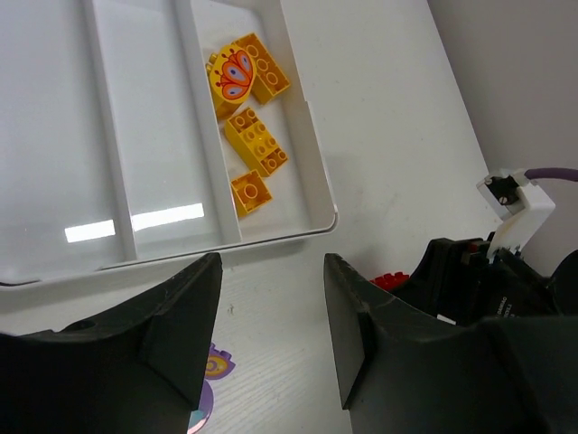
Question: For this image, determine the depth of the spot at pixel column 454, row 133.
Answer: The camera is 59.8 centimeters from the spot at pixel column 454, row 133.

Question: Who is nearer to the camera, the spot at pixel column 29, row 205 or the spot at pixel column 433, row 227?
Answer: The spot at pixel column 29, row 205 is closest.

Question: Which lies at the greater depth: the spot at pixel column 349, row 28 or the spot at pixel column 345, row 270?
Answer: It's the spot at pixel column 349, row 28.

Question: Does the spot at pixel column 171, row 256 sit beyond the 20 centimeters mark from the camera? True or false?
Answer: True.

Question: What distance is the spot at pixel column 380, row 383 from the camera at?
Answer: Somewhere near 6.6 centimeters.

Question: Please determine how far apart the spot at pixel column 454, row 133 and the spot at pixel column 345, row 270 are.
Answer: I get 56.9 centimeters.

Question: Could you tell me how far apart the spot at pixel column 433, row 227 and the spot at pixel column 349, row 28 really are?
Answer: approx 30.3 centimeters

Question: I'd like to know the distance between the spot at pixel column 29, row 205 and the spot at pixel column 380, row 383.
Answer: Around 25.8 centimeters, point to point.

